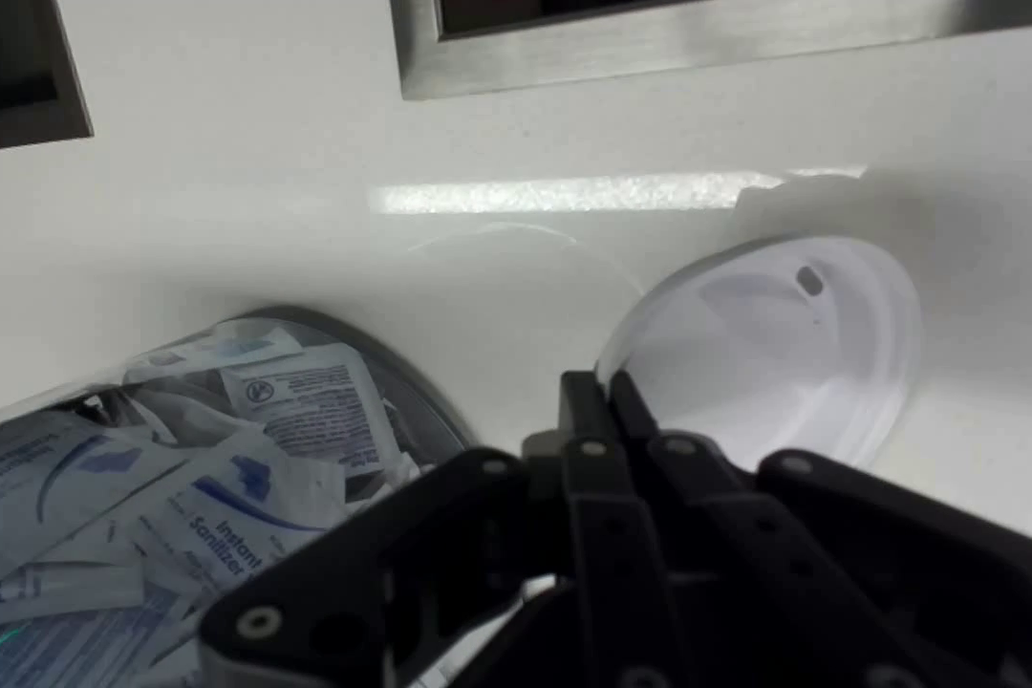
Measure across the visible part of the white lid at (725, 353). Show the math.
Actual span ≈ 8.2 cm
Edges: (600, 357), (919, 348)
Apparent span = √((919 − 600)² + (357 − 348)²) = 319 px
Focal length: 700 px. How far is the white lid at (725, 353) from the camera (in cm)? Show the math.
Distance from the camera = focal length × actual span / apparent span = 700 × 8.2 / 319 = 18.0 cm
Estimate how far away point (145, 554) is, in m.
0.181
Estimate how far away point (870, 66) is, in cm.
16.9
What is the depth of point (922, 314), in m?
0.180
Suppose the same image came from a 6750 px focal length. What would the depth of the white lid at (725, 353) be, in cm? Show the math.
Distance from the camera = focal length × actual span / apparent span = 6750 × 8.2 / 319 = 173.5 cm
